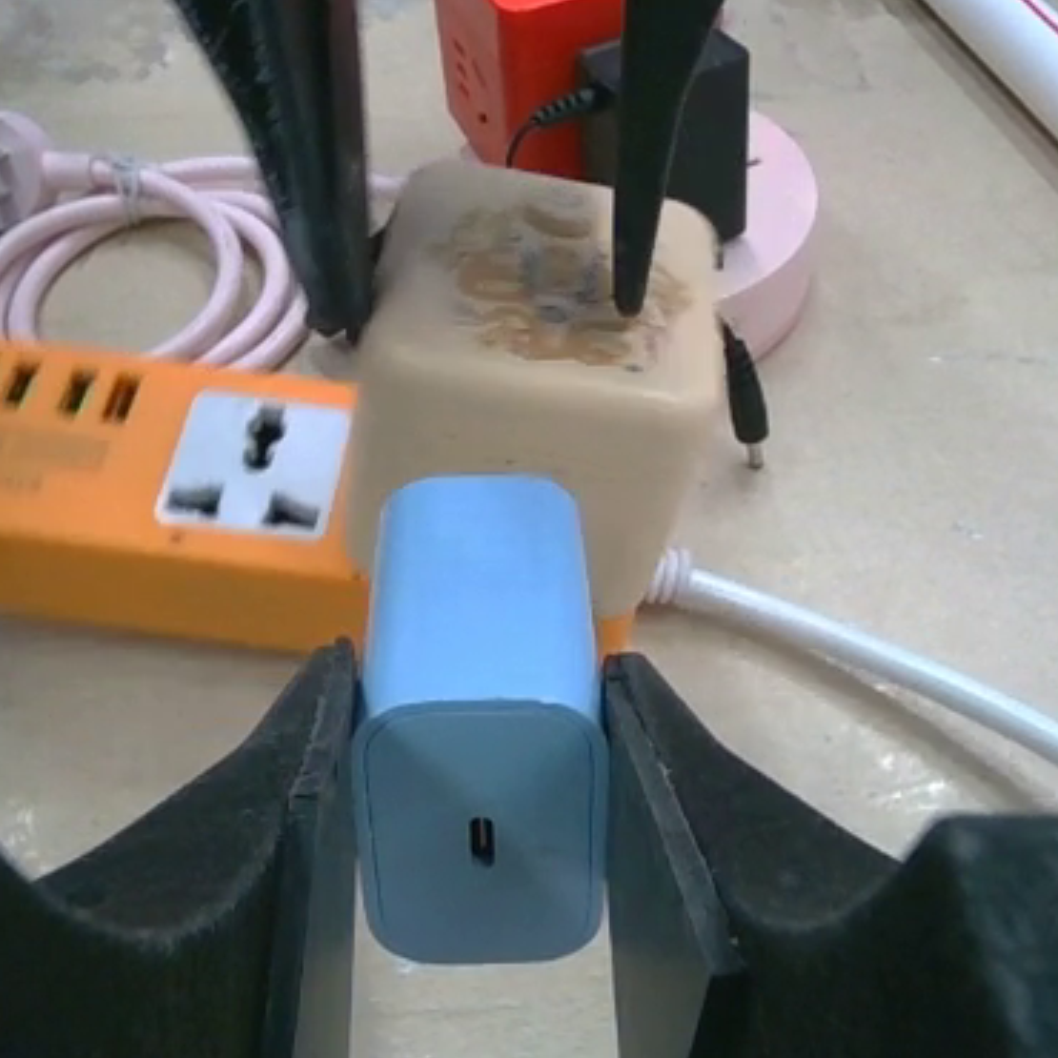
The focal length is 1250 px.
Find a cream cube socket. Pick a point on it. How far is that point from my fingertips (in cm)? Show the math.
Where the fingertips would meet: pixel (491, 635), depth ~ 14.8 cm
Cream cube socket: pixel (513, 381), depth ~ 19.2 cm
Forward = object depth - fingertip depth = 19.2 - 14.8 = 4.4 cm
Right of the fingertips ~ 0.3 cm
Down from the fingertips ~ -3.1 cm
Distance = sqrt(forward**2 + right**2 + down**2) = sqrt(4.4**2 + 0.3**2 + (-3.1)**2) = 5.4 cm
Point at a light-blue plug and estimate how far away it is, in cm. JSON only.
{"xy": [478, 753], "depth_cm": 12.8}
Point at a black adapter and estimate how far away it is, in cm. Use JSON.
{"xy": [713, 124], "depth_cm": 28.4}
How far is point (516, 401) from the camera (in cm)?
19.3
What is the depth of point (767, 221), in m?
0.315
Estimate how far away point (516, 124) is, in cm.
30.3
